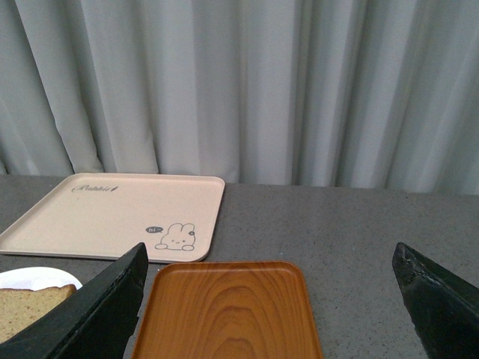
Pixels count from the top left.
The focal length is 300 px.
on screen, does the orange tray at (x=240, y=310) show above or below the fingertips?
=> Below.
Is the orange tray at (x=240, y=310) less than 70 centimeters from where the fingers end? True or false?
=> True.
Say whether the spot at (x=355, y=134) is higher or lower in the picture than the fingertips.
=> Higher.
